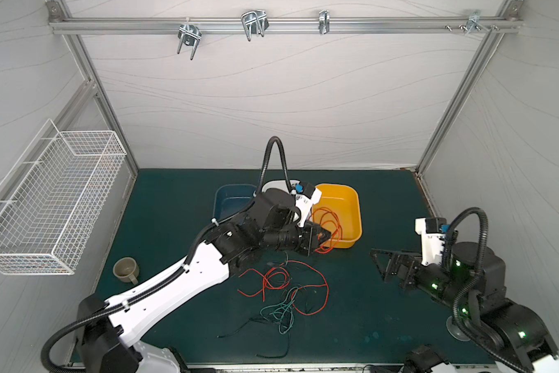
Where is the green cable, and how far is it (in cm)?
(283, 313), 83.5 cm
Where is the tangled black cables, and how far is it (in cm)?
(261, 317), 85.5 cm
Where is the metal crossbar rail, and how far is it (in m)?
(56, 24), 0.778 m
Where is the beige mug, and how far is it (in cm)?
(125, 269), 93.0 cm
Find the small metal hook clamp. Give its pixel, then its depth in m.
(324, 25), 0.795 m
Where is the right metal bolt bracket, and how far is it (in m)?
(474, 22), 0.781 m
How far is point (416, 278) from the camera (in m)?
0.57
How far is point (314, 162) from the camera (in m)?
1.24
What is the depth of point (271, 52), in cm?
89.7
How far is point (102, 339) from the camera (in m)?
0.39
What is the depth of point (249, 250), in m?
0.51
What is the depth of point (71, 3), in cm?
80.2
